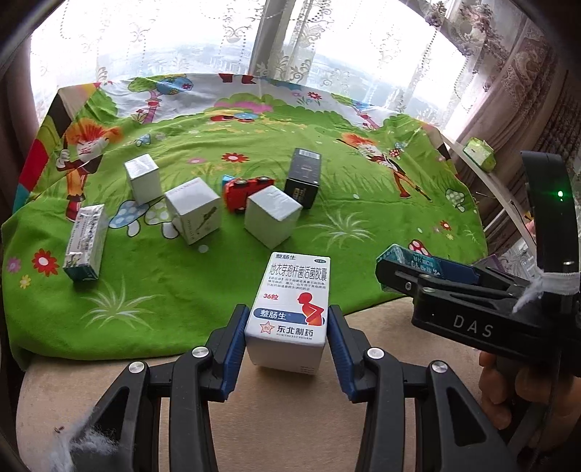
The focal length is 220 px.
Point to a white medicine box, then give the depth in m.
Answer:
(291,305), 0.113 m

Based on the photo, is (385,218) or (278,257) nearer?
(278,257)

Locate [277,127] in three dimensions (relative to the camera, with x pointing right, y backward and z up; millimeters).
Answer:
(-19, -417, 259)

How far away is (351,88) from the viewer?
583 millimetres

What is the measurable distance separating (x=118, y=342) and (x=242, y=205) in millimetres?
183

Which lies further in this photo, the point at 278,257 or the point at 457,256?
the point at 457,256

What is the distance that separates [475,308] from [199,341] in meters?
0.17

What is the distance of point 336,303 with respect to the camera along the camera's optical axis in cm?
20.3

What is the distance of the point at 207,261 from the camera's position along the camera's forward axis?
197 millimetres

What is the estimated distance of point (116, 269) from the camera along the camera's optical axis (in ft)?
0.54

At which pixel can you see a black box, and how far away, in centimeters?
(303, 178), 24.5 centimeters

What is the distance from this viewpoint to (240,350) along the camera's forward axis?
93mm

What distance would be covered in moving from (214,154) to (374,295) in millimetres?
290

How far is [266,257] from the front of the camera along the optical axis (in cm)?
21.6

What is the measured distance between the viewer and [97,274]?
14.8 cm

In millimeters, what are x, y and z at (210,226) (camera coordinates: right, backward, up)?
(-73, -206, 24)

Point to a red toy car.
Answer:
(243,192)

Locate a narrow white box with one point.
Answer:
(85, 243)

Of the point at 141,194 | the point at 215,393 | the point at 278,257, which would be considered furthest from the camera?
the point at 141,194

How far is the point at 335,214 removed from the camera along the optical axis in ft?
0.92

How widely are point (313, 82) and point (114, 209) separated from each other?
2.158 feet
